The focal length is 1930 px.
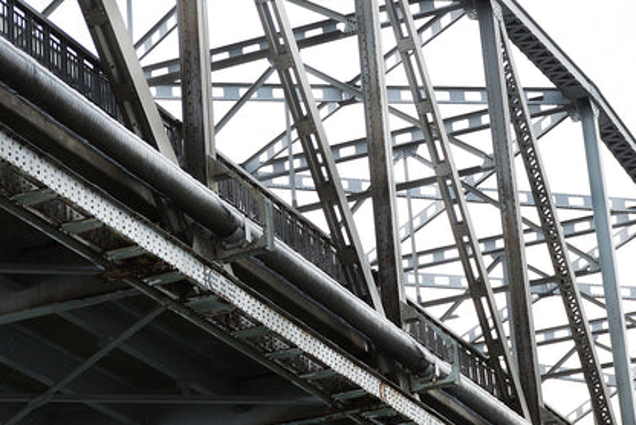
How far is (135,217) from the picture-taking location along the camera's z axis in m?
23.9

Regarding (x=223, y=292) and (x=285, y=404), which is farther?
(x=285, y=404)

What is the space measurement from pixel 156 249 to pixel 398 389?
8.09 meters

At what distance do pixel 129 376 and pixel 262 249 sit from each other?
798 centimetres

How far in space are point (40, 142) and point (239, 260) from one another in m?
5.13

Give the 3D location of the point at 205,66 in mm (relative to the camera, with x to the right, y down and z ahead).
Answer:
(-1547, -2008, 26553)

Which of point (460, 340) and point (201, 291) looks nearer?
point (201, 291)

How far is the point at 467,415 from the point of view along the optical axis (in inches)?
1346

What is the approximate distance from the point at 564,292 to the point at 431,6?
667 cm

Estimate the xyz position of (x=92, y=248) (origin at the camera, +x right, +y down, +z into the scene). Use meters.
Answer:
(-2.81, 0.45, 24.08)

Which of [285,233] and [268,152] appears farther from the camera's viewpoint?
[268,152]

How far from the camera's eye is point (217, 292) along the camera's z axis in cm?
2584

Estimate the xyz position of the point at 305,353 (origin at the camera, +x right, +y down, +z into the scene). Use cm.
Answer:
(-19, 207, 2856)

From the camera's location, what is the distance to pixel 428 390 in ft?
106

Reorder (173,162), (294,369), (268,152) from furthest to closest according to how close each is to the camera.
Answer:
1. (268,152)
2. (294,369)
3. (173,162)

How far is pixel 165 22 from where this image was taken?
40547 mm

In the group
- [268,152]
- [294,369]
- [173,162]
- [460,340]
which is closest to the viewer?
[173,162]

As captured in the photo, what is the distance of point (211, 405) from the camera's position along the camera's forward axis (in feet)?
110

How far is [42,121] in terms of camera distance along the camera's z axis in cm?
2220

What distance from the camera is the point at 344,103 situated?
49613 mm

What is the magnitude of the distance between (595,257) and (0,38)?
38.4 m

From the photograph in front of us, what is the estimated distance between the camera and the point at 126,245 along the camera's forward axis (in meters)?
24.2

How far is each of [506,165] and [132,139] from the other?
17.1 m
